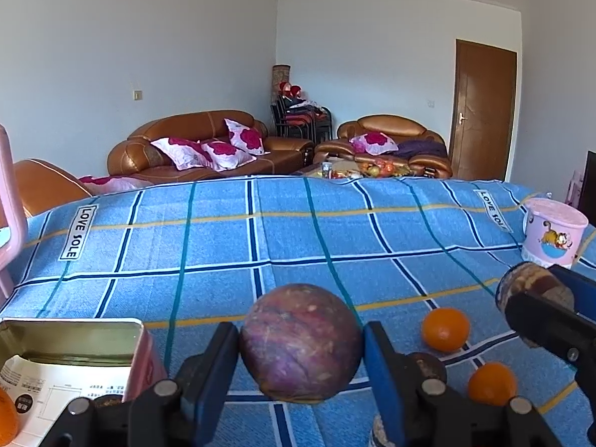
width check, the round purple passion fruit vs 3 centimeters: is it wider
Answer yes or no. yes
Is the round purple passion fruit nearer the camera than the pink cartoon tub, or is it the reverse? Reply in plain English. Of the round purple passion fruit and the pink cartoon tub, the camera is closer to the round purple passion fruit.
